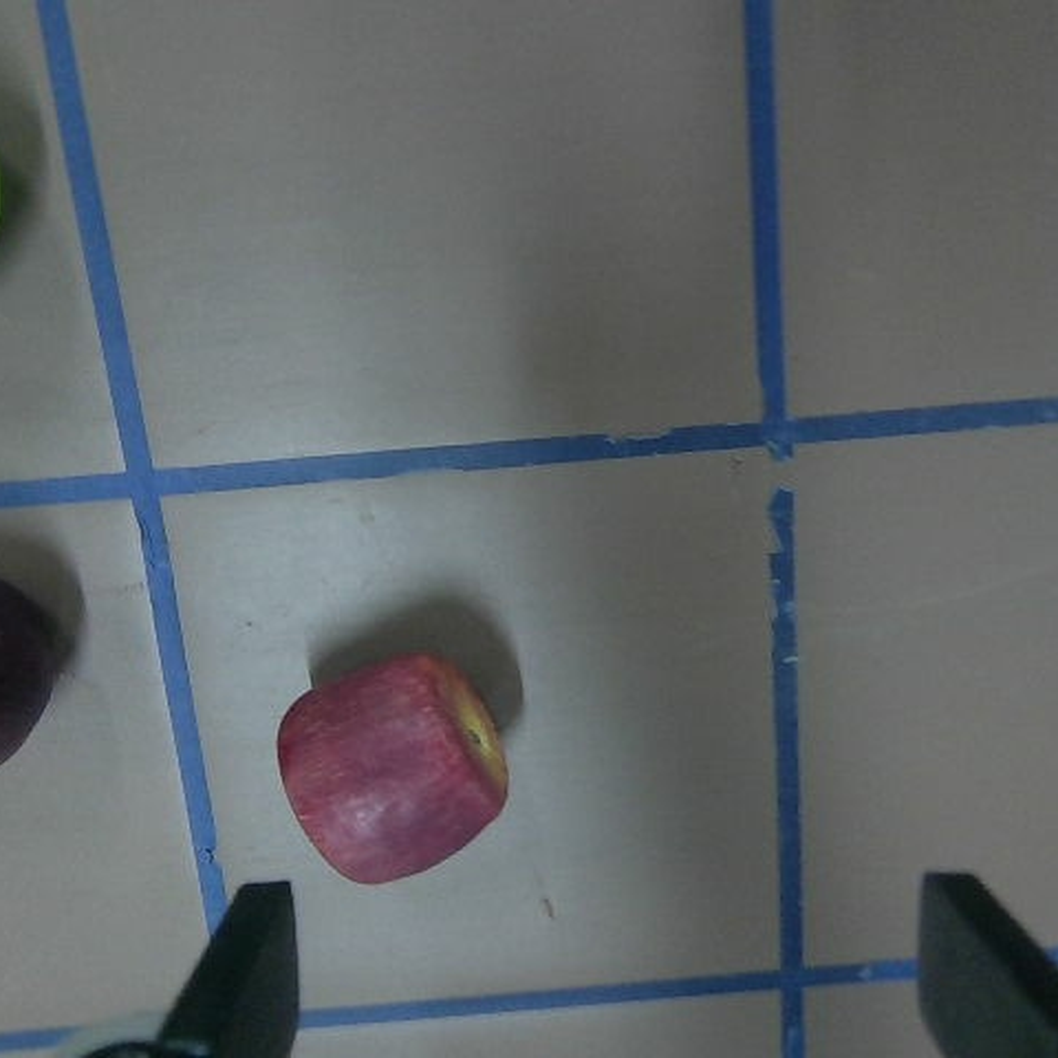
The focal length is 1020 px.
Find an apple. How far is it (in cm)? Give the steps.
Pixel: (391, 754)
Opposite edges: (295, 810), (494, 727)
Size in pixels = √((494 − 295)² + (810 − 727)²) = 216 px
True size ≈ 8.0 cm
Distance from the camera = focal length × true size ÷ size in pixels = 1020 × 8.0 ÷ 216 = 37.8 cm
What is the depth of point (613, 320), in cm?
37.5
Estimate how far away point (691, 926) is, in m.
0.441
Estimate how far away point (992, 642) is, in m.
0.412
